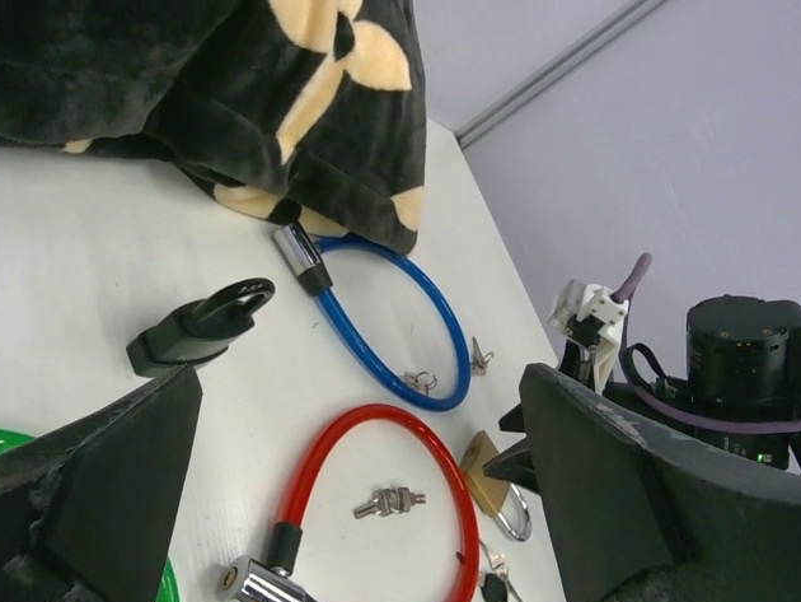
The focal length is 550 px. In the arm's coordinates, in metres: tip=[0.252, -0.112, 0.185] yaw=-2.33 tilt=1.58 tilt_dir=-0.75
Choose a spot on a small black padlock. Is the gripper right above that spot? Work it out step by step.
Small black padlock: at (196, 331)
Spot straight below the gripper: (81, 535)
Error right in the image ≈ 0.008 m
Error up in the image ≈ 0.092 m
Image right, in the arm's axes = (cos(yaw), sin(yaw)) = (cos(-2.33), sin(-2.33)) = (-0.688, -0.725)
Image up, in the arm's axes = (-sin(yaw), cos(yaw)) = (0.725, -0.688)
Move = error right · image right + error up · image up = 0.008 · (-0.688, -0.725) + 0.092 · (0.725, -0.688) = (0.061, -0.069) m
New position = tip + move = (0.252, -0.112) + (0.061, -0.069) = (0.313, -0.181) m
Length of the move = √(0.061² + (-0.069)²) = 0.092 m
Lined up (within 0.02 m)? 0.092 ≥ 0.02, so no
